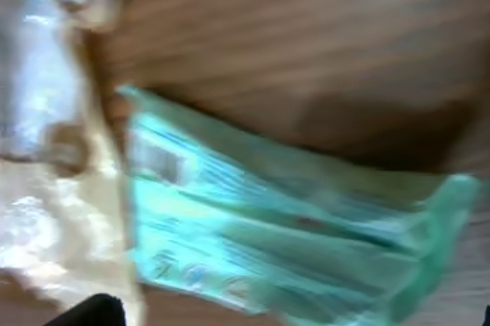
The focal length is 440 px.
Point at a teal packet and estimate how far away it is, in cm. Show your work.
Position in the image: (305, 238)
Endpoints: (254, 313), (297, 149)
Span in the image = √((297 − 254)² + (313 − 149)²) = 170 px
Real span ≈ 5.7 cm
Distance from the camera = focal length × real span ÷ span in the image = 440 × 5.7 ÷ 170 = 14.8 cm
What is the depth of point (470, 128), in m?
0.140
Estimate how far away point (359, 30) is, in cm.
14.0
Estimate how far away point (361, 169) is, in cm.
14.3
